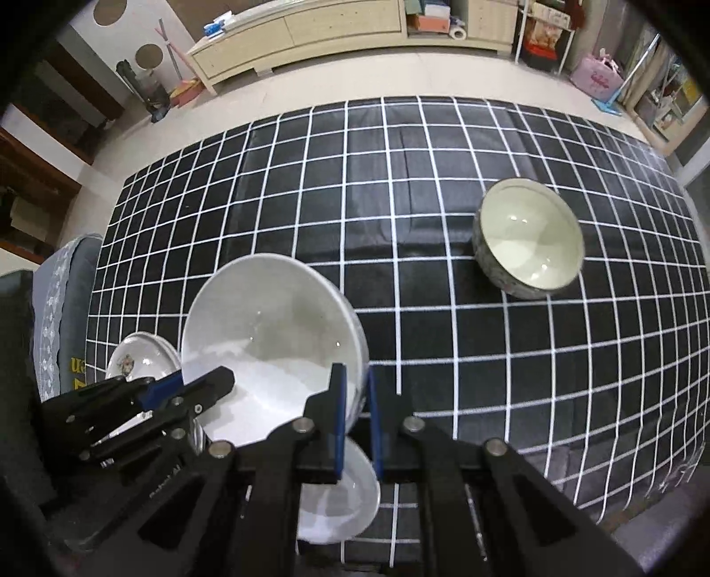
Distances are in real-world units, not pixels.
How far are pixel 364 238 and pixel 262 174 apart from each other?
0.577 feet

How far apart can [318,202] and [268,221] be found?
0.210ft

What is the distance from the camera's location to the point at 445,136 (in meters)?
0.288

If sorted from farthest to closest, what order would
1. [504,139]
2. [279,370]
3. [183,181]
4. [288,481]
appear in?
[183,181] > [504,139] > [279,370] > [288,481]

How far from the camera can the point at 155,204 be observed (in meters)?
0.355

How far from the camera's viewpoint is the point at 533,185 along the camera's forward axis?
0.679 feet

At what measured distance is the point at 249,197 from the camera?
0.312 meters

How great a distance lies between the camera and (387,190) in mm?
282

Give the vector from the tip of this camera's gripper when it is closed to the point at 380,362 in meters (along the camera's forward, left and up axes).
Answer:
(0.114, -0.021, -0.020)

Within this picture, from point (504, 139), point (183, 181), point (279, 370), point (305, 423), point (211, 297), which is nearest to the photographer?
point (305, 423)

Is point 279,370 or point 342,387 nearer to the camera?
point 342,387

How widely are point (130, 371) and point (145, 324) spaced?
7.3 centimetres

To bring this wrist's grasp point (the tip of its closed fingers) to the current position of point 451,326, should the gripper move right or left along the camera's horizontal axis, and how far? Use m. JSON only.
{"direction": "right", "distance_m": 0.086}

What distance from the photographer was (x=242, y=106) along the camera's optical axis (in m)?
1.047

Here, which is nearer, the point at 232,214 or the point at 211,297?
the point at 211,297

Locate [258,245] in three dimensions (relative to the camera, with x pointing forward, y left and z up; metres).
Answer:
(0.293, 0.113, 0.064)

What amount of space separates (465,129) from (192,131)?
1.512m

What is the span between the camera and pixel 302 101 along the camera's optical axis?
0.966 m

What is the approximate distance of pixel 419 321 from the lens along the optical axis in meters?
0.246

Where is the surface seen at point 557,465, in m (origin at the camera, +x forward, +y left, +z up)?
(0.185, -0.210, -0.172)

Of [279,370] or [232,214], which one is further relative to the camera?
[232,214]

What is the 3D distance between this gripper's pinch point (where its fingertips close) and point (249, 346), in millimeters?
89

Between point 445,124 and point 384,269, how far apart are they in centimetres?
22.8

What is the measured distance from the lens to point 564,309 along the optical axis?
221mm

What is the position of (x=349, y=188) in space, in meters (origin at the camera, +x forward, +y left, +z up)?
(0.290, 0.007, 0.128)

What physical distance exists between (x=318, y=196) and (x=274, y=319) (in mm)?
179

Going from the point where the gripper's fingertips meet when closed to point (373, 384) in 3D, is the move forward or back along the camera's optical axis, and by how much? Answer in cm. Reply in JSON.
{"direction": "back", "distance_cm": 2.4}
